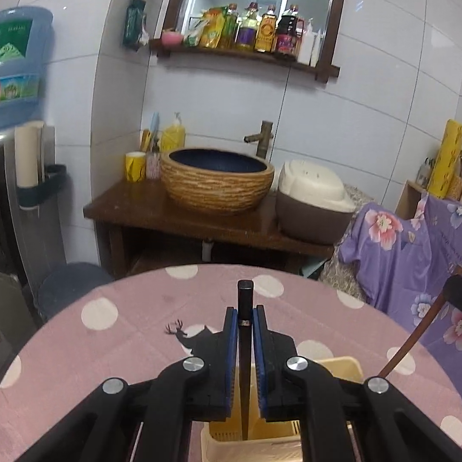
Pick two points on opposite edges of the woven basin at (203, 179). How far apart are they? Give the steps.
Real size ≈ 33.8 cm
Edges: (161, 172), (268, 190)
Apparent size = √((268 - 161)² + (190 - 172)²) = 109 px
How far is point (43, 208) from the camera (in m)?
0.672
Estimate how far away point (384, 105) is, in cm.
92.7
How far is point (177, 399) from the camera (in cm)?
5.9
